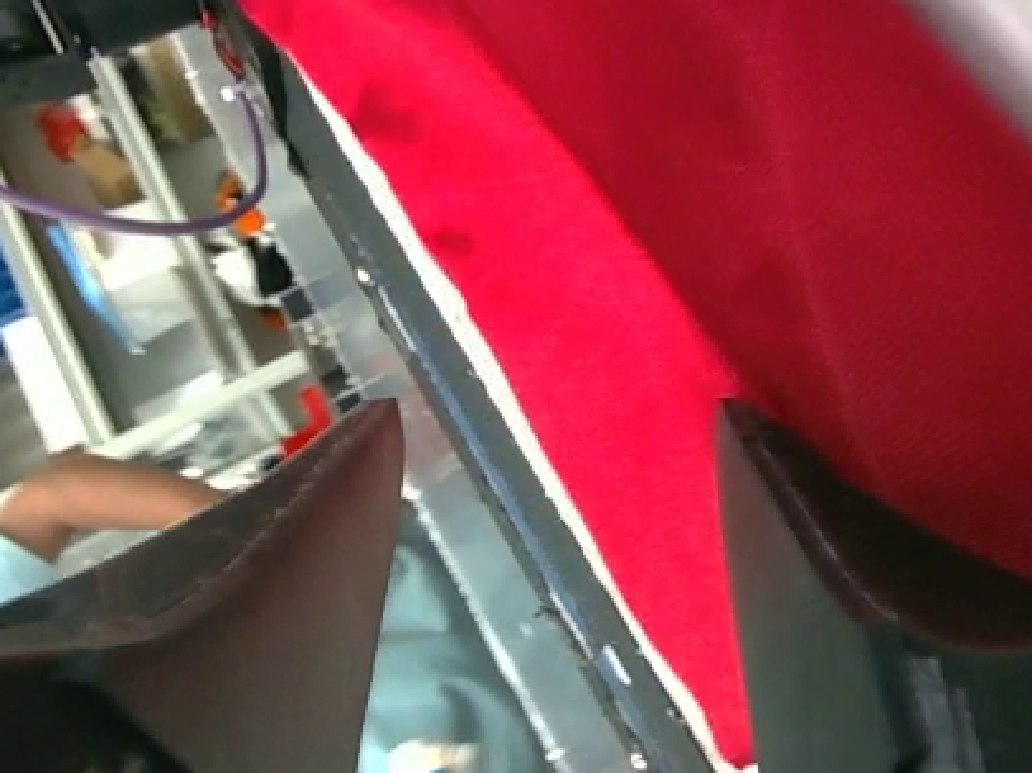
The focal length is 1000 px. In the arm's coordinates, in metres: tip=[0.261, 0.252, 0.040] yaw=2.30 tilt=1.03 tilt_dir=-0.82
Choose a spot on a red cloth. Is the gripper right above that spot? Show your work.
Red cloth: at (650, 110)
Going straight down, the gripper lands at: (687, 354)
Error right in the picture ≈ -0.005 m
Error up in the picture ≈ 0.050 m
Picture right, in the arm's axes = (cos(yaw), sin(yaw)) = (cos(2.30), sin(2.30)) = (-0.666, 0.746)
Picture up, in the arm's axes = (-sin(yaw), cos(yaw)) = (-0.746, -0.666)
Move = error right × picture right + error up × picture up = -0.005 × (-0.666, 0.746) + 0.050 × (-0.746, -0.666) = (-0.034, -0.037) m
New position = tip + move = (0.261, 0.252) + (-0.034, -0.037) = (0.227, 0.215) m
Length of the move = √((-0.034)² + (-0.037)²) = 0.050 m
Lined up (within 0.02 m)? 0.050 ≥ 0.02, so no
